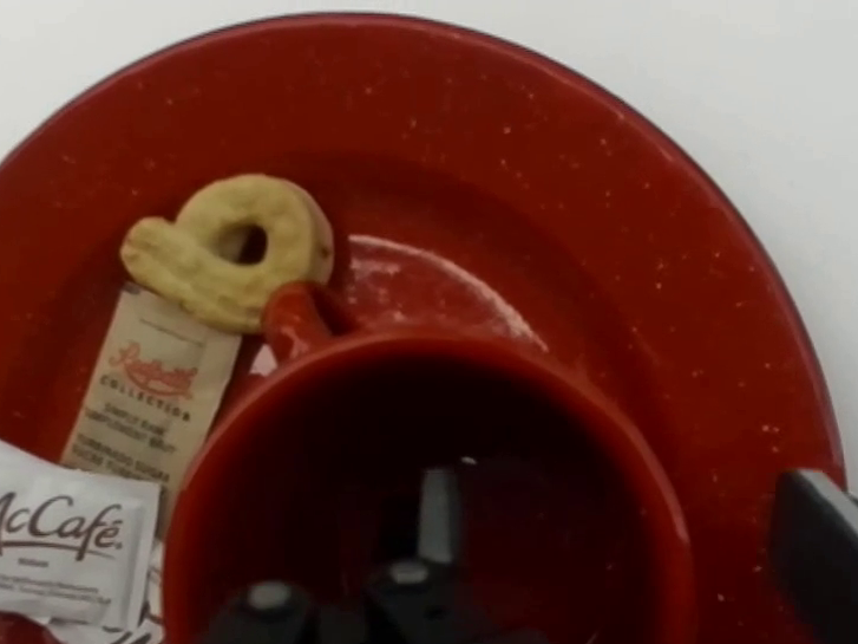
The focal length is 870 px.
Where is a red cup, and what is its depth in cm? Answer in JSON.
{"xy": [273, 529], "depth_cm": 18.6}
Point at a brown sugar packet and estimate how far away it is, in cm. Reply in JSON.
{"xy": [157, 385], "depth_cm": 24.2}
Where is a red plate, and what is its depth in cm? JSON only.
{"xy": [535, 226], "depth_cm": 21.4}
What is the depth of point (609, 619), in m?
0.212
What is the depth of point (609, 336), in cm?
21.1
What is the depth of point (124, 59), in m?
0.251
